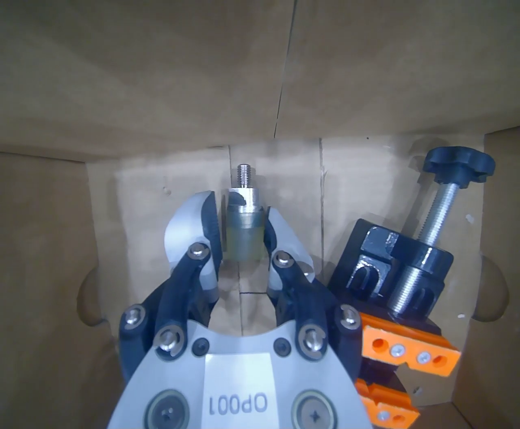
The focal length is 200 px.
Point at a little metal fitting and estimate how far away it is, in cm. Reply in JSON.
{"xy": [244, 213], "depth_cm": 11.7}
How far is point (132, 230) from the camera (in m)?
0.149
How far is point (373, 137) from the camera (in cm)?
12.4
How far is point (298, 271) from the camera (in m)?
0.088
